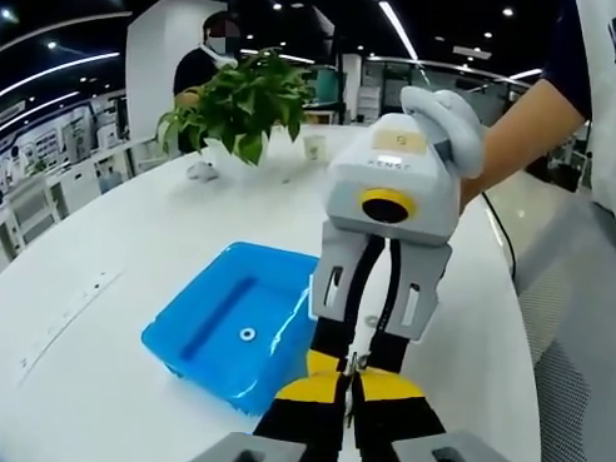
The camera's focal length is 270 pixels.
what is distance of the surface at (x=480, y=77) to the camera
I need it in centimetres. 423.1
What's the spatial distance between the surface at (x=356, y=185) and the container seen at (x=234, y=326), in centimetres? 21.4
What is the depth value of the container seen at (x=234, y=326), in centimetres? 26.2
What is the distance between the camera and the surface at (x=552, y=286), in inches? 8.9
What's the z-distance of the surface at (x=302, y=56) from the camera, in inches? 178.5
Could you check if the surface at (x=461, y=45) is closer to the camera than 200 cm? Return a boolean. false
